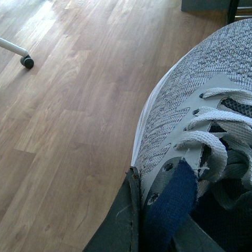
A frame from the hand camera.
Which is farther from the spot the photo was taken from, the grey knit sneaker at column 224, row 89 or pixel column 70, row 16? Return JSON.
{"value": "pixel column 70, row 16"}
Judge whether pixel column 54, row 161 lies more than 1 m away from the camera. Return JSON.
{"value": false}
